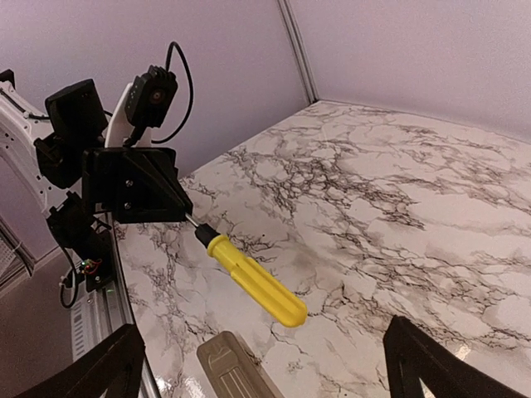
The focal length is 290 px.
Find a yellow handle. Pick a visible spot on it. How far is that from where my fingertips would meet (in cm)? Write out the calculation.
Where the fingertips would meet: at (265, 340), depth ≈ 9.4 cm
Yellow handle: at (270, 293), depth ≈ 16.7 cm
Forward = object depth − fingertip depth = 16.7 − 9.4 = 7.3 cm
Right of the fingertips ≈ 0.4 cm
Down from the fingertips ≈ 0.7 cm
Total distance = √(forward² + right² + down²) = √(7.3² + 0.4² + 0.7²) = 7.3 cm
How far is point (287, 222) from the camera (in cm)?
44.1
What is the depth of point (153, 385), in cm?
27.3
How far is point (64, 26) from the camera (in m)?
0.495
